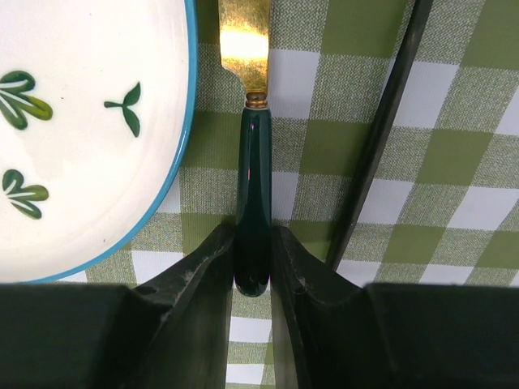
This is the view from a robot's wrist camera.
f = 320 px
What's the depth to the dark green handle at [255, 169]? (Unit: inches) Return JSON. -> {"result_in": 4.5}
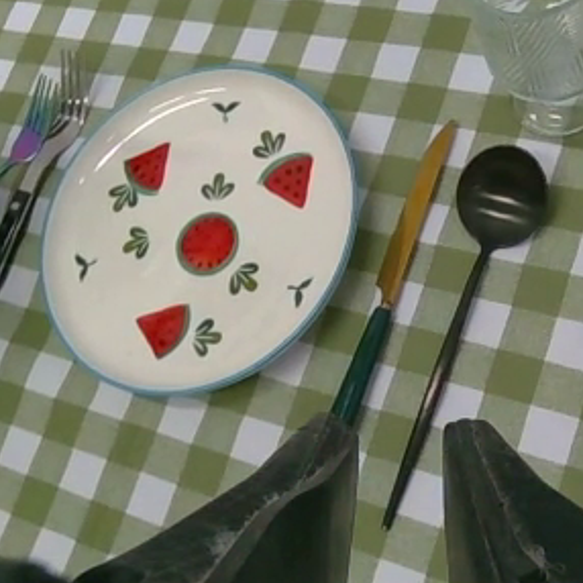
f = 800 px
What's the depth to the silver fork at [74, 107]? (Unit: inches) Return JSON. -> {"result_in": 21.3}
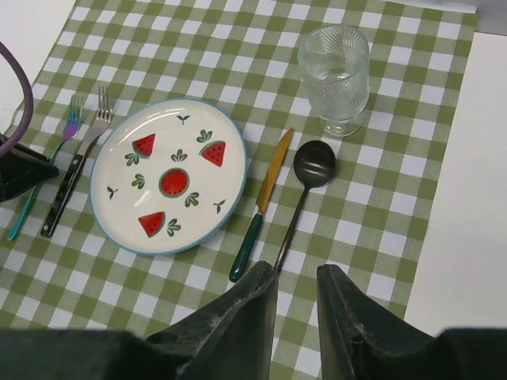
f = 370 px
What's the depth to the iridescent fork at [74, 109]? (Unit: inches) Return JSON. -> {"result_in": 20.8}
